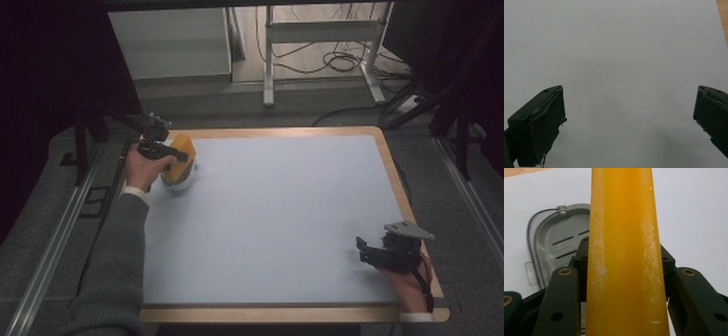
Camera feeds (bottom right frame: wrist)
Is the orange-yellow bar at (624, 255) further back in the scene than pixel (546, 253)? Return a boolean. False
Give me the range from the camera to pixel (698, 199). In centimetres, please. Approx. 27 cm
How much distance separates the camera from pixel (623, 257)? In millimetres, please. Approx. 74 mm
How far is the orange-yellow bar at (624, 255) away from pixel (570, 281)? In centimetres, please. Approx. 3 cm
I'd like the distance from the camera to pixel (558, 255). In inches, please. Approx. 6 in
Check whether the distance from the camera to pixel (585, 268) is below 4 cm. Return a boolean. False
